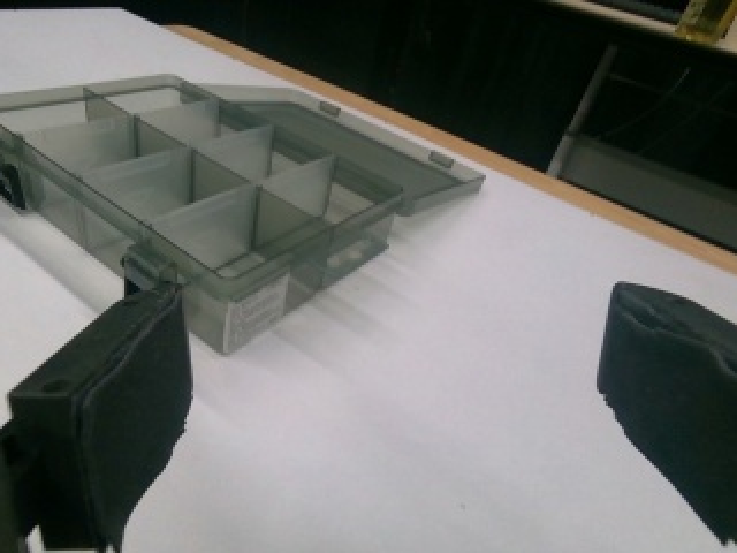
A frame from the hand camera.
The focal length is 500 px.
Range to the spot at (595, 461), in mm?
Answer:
About 207 millimeters from the camera.
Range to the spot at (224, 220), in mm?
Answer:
About 233 millimeters from the camera.
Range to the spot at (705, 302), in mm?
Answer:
About 337 millimeters from the camera.
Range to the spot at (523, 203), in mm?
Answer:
About 399 millimeters from the camera.
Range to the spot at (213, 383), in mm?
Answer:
About 194 millimeters from the camera.
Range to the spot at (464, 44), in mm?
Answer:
About 1617 millimeters from the camera.
